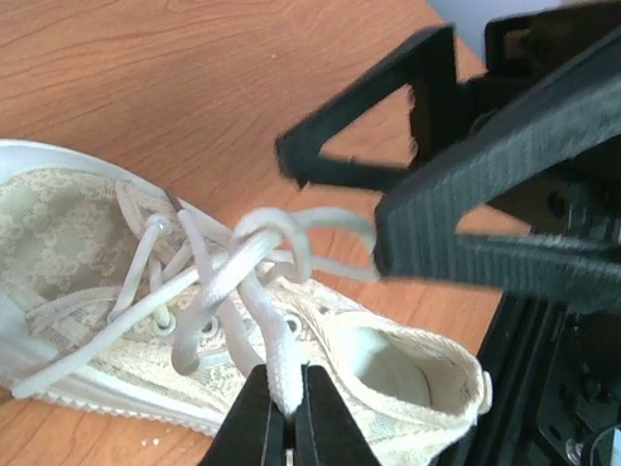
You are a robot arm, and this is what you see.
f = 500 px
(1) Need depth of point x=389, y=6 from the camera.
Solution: 49.2cm, roughly.
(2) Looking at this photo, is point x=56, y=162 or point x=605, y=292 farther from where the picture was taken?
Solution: That's point x=56, y=162.
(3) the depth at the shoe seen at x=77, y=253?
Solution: 19.2cm, roughly.
